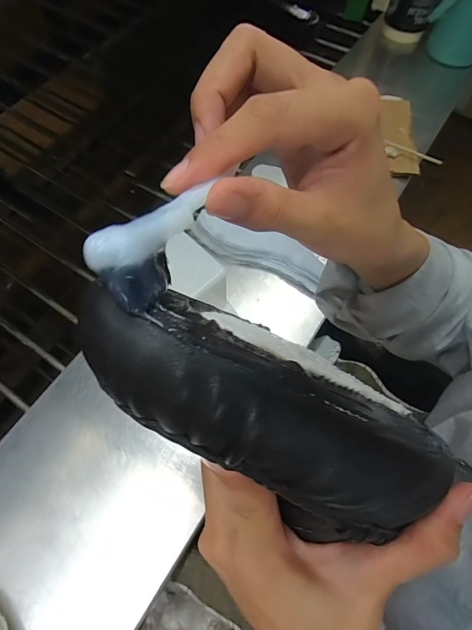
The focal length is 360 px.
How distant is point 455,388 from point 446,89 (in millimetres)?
737

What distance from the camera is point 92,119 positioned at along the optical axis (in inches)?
38.09

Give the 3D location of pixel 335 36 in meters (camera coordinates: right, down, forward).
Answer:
(0.235, -0.668, 0.857)

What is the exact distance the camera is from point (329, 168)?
15.6cm

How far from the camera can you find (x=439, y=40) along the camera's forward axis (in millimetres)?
738

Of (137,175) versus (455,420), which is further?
(137,175)

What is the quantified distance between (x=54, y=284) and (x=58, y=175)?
17.93 inches

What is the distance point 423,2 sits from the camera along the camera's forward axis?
730mm

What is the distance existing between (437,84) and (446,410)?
0.75 metres

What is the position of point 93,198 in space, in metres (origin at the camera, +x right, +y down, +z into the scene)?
(-0.487, -0.398, 1.188)

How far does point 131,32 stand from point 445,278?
3.307 ft

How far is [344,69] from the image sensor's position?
31.43 inches

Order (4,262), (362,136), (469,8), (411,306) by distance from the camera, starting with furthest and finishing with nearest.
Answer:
(4,262)
(469,8)
(411,306)
(362,136)

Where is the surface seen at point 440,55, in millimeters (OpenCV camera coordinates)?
(420, -538, 752)

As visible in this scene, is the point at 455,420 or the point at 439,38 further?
the point at 439,38

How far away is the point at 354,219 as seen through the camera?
16.2 cm

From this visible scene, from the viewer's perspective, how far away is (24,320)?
766 millimetres

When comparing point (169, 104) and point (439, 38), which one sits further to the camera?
point (169, 104)

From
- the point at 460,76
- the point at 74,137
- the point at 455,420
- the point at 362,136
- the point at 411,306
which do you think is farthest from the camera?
the point at 74,137

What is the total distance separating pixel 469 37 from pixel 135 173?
901 millimetres

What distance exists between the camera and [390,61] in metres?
0.78

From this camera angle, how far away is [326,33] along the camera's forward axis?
0.85 meters

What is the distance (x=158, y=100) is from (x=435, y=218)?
133.6cm
